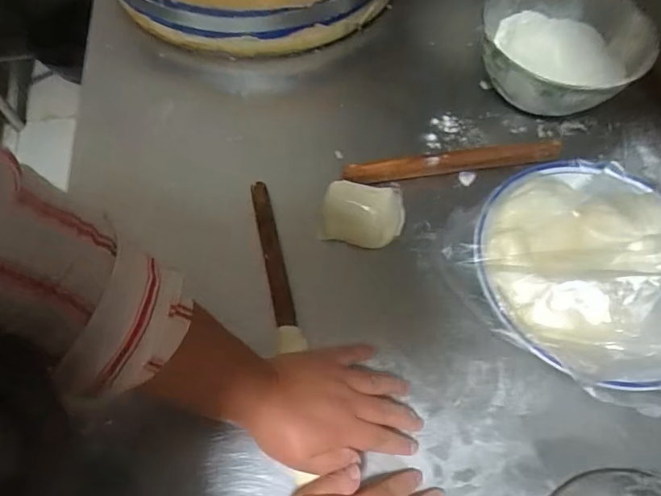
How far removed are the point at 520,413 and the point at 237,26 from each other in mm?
566

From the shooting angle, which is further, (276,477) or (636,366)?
(276,477)

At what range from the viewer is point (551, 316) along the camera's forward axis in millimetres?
376

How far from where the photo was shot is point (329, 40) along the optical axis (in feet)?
2.199

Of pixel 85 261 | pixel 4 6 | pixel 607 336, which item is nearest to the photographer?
pixel 85 261

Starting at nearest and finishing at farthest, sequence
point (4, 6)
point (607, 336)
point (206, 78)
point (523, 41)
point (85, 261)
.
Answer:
point (85, 261), point (607, 336), point (523, 41), point (206, 78), point (4, 6)

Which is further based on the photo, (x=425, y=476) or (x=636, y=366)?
(x=425, y=476)

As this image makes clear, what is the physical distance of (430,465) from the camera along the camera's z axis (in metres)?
0.426

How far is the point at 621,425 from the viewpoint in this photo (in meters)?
0.446

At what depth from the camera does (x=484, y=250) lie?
42.6 cm

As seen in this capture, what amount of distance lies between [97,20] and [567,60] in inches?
26.03

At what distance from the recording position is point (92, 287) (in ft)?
0.960

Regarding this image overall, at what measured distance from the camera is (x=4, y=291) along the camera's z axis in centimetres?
25.8

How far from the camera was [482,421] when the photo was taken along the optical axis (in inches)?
17.49

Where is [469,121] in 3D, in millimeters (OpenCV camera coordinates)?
(182, -166, 614)

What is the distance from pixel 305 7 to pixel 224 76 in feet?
0.525

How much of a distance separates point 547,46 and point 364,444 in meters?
0.554

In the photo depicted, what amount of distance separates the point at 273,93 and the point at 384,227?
0.315 m

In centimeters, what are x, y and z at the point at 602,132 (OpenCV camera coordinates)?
(34.5, -14.7, 59.5)

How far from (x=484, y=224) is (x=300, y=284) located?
0.739ft

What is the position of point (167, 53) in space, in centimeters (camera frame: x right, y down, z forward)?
(-24.2, -28.9, 69.7)

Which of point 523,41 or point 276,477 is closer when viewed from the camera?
point 276,477

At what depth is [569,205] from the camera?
0.447 metres
